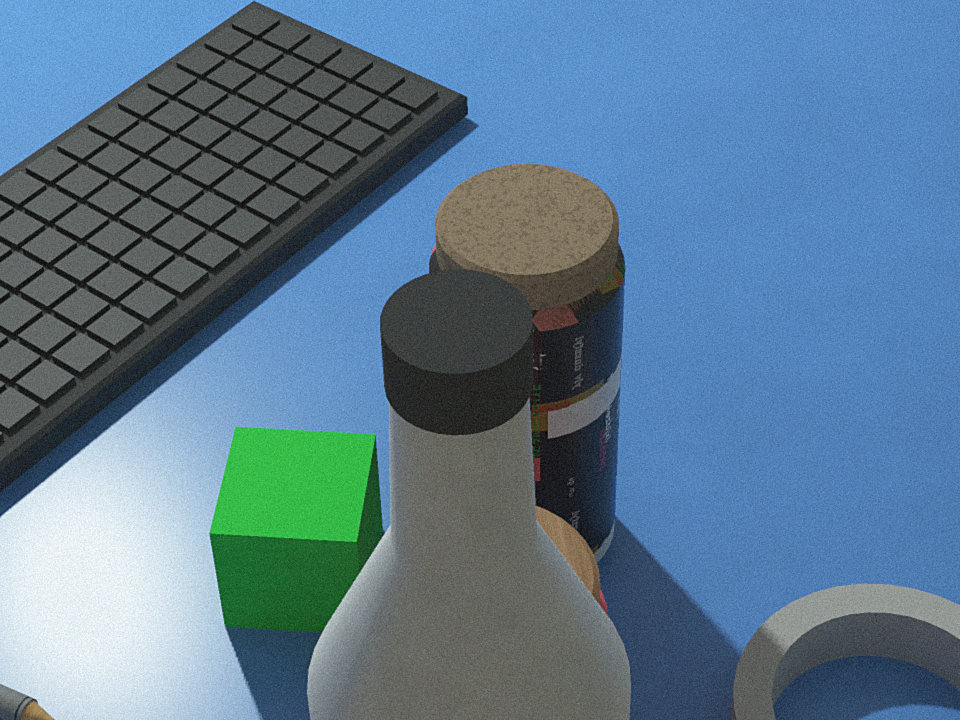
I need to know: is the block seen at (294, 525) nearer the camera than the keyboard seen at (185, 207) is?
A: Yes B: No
A
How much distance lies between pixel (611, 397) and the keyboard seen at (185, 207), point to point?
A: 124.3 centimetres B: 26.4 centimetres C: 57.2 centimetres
B
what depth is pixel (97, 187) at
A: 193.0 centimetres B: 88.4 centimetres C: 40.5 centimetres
B
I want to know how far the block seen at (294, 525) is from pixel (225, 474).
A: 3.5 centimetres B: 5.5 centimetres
A
